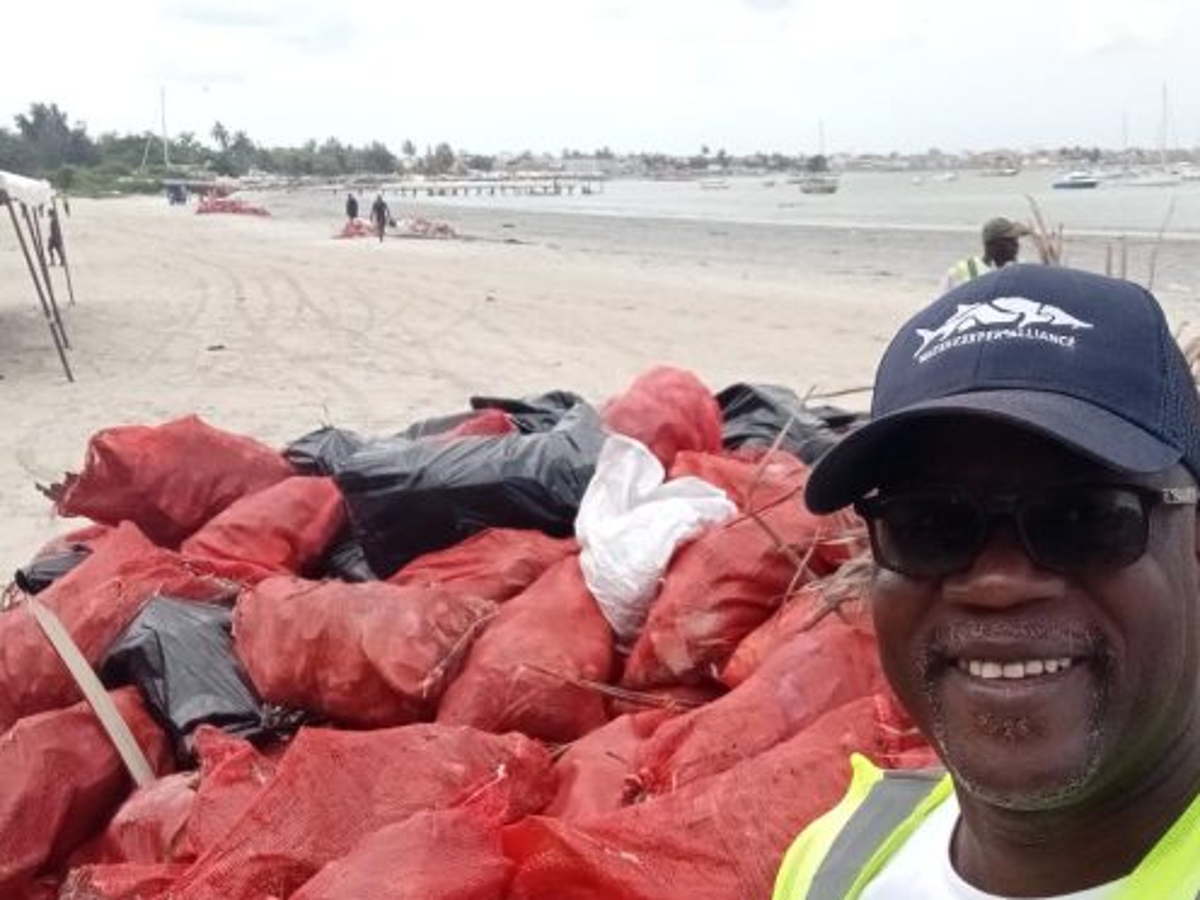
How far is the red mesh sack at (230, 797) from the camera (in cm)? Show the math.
Opposite edges: (221, 730), (199, 857)
Actual size ~ 25.4 cm
Size in pixels = sqrt((221 - 199)**2 + (857 - 730)**2) = 129 px
Focal length ~ 1360 px
Distance = focal length * actual size / size in pixels = 1360 * 25.4 / 129 = 267.8 cm
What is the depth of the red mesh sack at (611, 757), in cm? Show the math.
Opposite edges: (545, 813), (678, 716)
Actual size ~ 32.2 cm
Size in pixels = sqrt((678 - 545)**2 + (813 - 716)**2) = 165 px
Distance = focal length * actual size / size in pixels = 1360 * 32.2 / 165 = 265.4 cm
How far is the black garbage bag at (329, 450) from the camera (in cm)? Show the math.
Opposite edges: (283, 448), (362, 448)
Actual size ~ 26.4 cm
Size in pixels = 362 - 283 = 79 px
Distance = focal length * actual size / size in pixels = 1360 * 26.4 / 79 = 454.5 cm
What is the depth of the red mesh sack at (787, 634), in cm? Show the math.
Opposite edges: (720, 674), (869, 616)
Actual size ~ 33.9 cm
Size in pixels = sqrt((869 - 720)**2 + (674 - 616)**2) = 160 px
Distance = focal length * actual size / size in pixels = 1360 * 33.9 / 160 = 288.1 cm
